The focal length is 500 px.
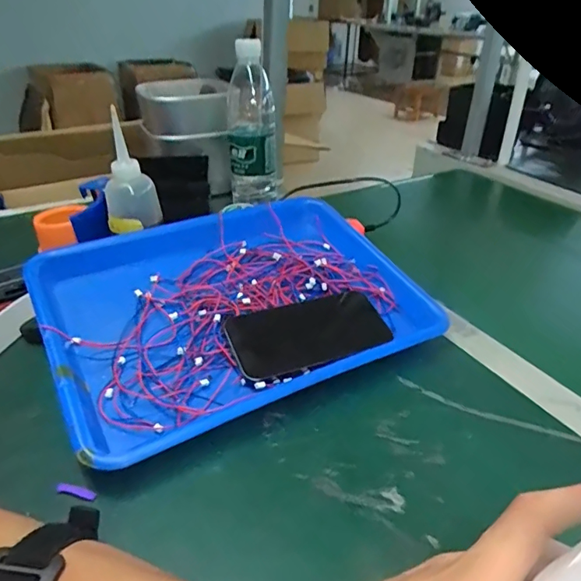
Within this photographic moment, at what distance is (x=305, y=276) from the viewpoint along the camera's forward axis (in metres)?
0.501

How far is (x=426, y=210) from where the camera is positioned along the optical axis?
0.979 m

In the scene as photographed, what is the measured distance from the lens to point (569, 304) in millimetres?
1028

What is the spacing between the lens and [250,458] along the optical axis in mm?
343

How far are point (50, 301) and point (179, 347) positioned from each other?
0.479 feet

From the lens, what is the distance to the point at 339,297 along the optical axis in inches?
19.01

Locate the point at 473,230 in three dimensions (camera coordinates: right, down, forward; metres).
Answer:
(0.372, -0.121, 1.005)

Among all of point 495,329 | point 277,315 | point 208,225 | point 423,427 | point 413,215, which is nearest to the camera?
point 423,427

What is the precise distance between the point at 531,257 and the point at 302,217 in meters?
0.658

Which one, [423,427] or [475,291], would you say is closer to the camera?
[423,427]

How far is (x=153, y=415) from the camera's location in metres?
0.375

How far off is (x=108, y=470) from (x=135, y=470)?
17 mm

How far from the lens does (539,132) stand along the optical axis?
1004 millimetres

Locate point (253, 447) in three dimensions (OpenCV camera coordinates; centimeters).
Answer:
(-2.6, 11.1, 35.0)

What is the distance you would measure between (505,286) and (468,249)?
0.396ft

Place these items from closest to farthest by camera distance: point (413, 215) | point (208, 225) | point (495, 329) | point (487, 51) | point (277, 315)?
point (277, 315) < point (208, 225) < point (487, 51) < point (413, 215) < point (495, 329)

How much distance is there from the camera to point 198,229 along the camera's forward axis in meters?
0.521

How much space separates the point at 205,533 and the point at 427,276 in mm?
847

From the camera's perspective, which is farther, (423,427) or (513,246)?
(513,246)

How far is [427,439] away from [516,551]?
0.571ft

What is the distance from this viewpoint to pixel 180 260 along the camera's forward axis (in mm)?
507

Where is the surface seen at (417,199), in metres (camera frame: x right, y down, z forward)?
(0.245, -0.176, 0.961)

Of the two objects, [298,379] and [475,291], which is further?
[475,291]
